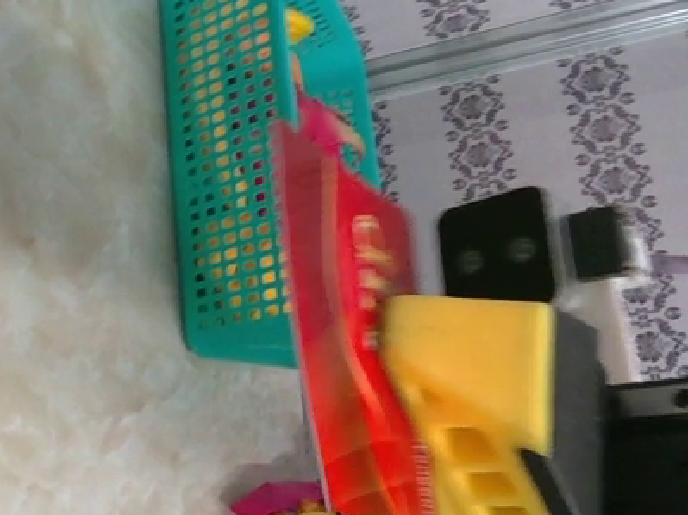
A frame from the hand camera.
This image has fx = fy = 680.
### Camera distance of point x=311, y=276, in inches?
4.9 inches

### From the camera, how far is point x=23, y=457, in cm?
29.7 centimetres

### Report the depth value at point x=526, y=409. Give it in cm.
13.1 centimetres

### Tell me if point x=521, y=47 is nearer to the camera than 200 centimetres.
Yep

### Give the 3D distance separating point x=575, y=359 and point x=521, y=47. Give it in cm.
67.9 centimetres

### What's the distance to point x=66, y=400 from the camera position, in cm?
33.2 centimetres

